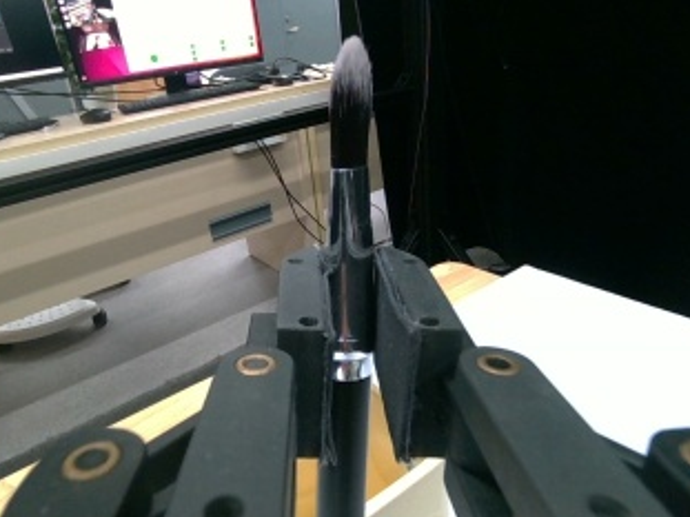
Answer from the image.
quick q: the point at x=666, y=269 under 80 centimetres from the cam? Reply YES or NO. NO
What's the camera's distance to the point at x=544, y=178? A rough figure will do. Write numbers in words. one hundred twenty-eight centimetres
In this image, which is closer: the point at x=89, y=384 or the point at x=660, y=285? the point at x=660, y=285
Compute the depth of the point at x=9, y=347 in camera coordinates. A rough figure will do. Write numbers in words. one hundred sixty-five centimetres
